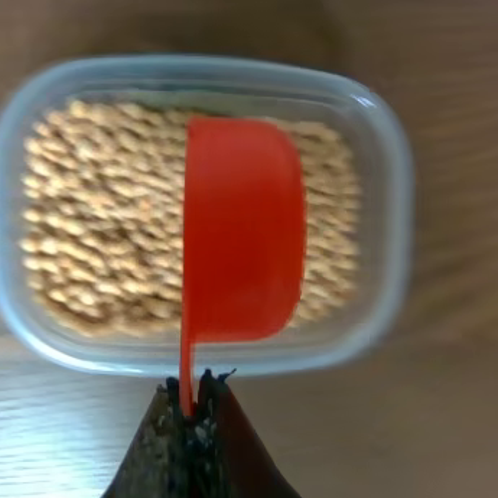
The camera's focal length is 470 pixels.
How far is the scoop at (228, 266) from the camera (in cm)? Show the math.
Physical size ≈ 2.9 cm
Opposite edges: (183, 265), (302, 268)
Size in pixels = √((302 - 183)² + (268 - 265)²) = 119 px
Depth = focal length · physical size / size in pixels = 470 · 2.9 / 119 = 11.5 cm
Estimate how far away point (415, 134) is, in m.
0.26
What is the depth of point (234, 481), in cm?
5.8
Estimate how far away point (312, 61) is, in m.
0.25
